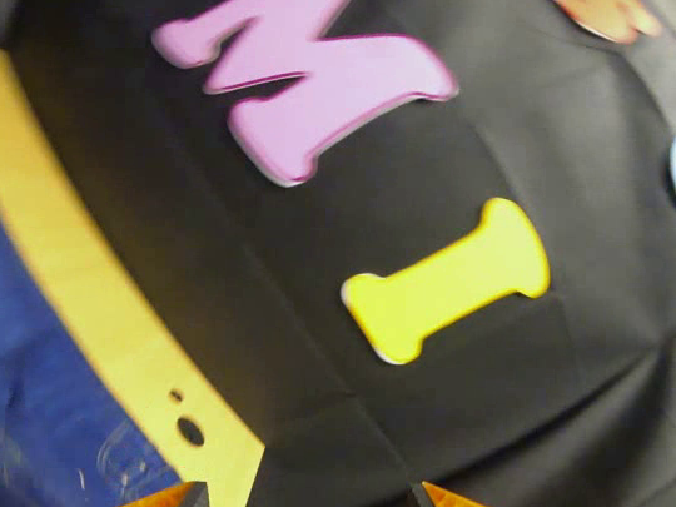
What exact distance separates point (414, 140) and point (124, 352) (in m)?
0.52

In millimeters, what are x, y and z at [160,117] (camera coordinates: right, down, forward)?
(-246, -231, 507)

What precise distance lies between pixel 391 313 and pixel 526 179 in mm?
293

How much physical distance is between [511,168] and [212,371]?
0.57 meters

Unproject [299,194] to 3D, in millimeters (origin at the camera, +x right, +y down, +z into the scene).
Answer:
(-49, -89, 523)

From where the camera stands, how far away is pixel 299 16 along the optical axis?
0.47 metres

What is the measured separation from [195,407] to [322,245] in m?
0.34

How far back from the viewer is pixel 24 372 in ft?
1.03

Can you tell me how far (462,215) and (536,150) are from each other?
16.1 centimetres

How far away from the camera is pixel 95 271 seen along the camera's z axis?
54.5 centimetres

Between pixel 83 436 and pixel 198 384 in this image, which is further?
pixel 198 384

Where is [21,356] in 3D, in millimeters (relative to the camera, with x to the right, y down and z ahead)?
(-346, 114, 325)

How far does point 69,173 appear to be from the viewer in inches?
21.67

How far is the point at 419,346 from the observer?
56.7 centimetres

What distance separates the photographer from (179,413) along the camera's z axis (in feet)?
1.64

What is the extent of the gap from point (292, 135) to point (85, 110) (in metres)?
0.35

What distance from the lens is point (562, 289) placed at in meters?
0.55

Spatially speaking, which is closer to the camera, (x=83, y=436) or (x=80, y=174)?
(x=83, y=436)

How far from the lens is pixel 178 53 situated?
0.48 meters

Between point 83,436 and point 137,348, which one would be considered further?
point 137,348

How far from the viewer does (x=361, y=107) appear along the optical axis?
49.3 centimetres
